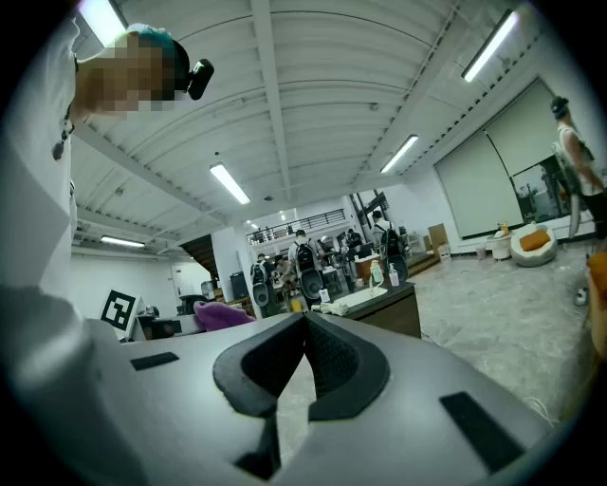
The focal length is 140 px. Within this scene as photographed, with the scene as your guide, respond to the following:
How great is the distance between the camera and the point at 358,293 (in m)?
1.267

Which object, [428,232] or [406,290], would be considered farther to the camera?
[428,232]

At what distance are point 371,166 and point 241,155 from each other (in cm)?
278.1

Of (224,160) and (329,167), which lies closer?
(224,160)

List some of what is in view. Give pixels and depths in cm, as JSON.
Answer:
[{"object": "purple cloth", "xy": [219, 314], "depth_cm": 18.7}]

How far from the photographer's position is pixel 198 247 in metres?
4.047

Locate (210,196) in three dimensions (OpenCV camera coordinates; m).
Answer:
(-1.882, -0.930, 2.492)

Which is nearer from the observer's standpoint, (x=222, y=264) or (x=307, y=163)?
(x=307, y=163)

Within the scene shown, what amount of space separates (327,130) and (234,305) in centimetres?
427.2

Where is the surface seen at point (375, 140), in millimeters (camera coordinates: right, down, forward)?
(1318, -1903, 2201)

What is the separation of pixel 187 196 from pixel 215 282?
10.594ft

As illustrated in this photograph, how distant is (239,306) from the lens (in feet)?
11.192

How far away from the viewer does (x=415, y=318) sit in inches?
36.12

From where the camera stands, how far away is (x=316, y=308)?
1091 millimetres

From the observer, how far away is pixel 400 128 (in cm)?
170.1

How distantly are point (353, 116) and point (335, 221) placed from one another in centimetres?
302.1

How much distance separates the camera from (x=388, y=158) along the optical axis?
9.041 feet

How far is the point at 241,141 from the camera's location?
1.588m
